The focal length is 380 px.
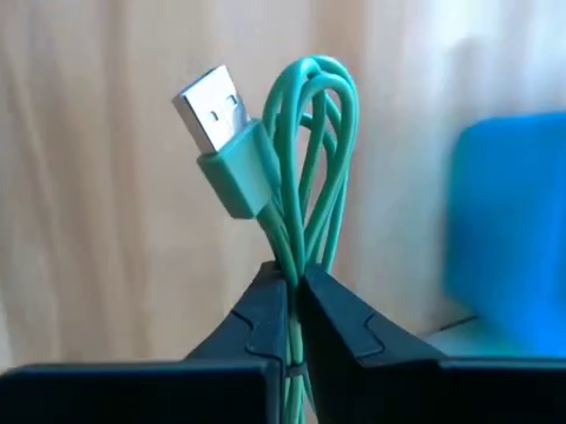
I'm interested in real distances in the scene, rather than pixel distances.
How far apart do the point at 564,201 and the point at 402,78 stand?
9.9cm

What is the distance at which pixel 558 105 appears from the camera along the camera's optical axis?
292 mm

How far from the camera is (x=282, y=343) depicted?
6.5cm

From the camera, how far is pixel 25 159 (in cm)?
13.6

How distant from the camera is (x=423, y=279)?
257 millimetres

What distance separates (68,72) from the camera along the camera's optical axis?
13.7 cm

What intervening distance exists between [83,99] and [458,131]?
0.213 meters

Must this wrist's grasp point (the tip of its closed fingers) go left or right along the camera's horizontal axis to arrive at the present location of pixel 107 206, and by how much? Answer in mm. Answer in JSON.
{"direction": "left", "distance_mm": 76}

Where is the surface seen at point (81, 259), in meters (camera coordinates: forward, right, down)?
(0.153, -0.084, 0.020)

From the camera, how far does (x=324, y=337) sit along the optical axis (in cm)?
7.5

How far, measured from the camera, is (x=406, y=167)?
23.0cm

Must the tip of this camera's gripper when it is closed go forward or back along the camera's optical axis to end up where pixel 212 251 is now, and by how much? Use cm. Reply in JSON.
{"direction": "forward", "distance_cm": 7.1}

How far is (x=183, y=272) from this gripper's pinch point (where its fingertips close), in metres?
0.084

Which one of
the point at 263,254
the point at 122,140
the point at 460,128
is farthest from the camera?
the point at 460,128

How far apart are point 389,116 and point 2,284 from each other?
0.660 ft

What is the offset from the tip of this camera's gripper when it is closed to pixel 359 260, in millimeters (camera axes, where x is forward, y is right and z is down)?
(118, 40, 10)

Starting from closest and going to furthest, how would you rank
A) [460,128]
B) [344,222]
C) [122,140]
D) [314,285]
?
1. [314,285]
2. [122,140]
3. [344,222]
4. [460,128]

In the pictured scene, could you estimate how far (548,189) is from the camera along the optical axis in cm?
17.8

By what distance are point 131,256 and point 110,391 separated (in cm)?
13.9

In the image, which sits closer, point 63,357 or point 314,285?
point 314,285

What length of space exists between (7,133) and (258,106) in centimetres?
10.1

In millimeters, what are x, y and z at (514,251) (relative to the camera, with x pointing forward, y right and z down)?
(196, 115, 20)

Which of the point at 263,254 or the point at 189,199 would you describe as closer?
the point at 189,199

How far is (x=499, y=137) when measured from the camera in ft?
0.655

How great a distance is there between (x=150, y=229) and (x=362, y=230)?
12.0 centimetres

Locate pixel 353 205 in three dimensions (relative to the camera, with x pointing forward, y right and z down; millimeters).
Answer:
(217, 39, -4)

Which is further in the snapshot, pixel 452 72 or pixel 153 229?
pixel 452 72
